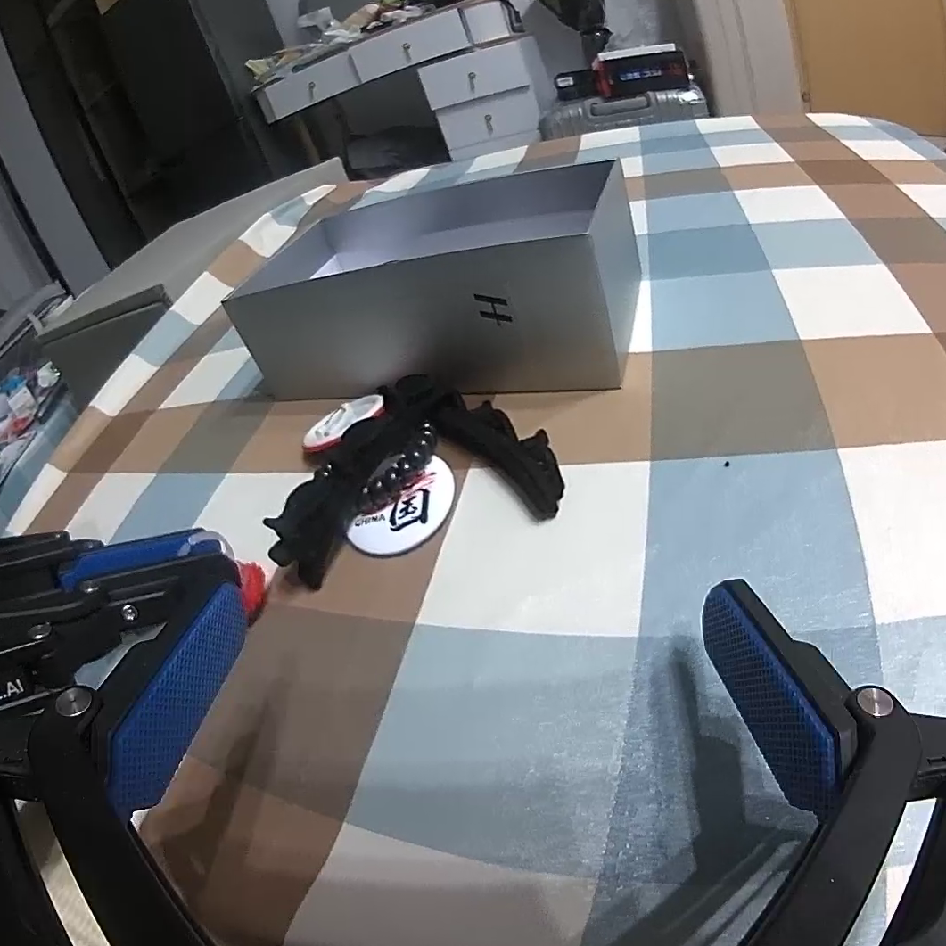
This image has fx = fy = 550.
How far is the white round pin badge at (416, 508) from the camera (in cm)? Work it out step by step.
Real size ≈ 3.9 cm
Opposite edges: (361, 551), (454, 480)
Apparent size = √((454 − 361)² + (551 − 480)²) = 117 px
Distance = focal length × real size / apparent size = 550 × 3.9 / 117 = 18.3 cm
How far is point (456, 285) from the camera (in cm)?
19.6
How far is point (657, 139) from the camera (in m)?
0.47
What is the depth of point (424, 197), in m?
0.28
